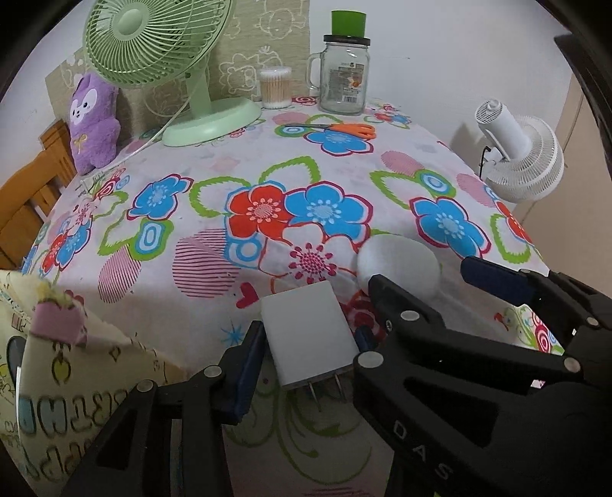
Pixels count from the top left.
- closest between the spot at pixel (197,88) and the white charger at pixel (310,336): The white charger at pixel (310,336).
- distance from camera to the spot at pixel (337,204): 18.8 centimeters.
- dist the white charger at pixel (310,336) to the spot at pixel (198,236): 12.3 centimeters.
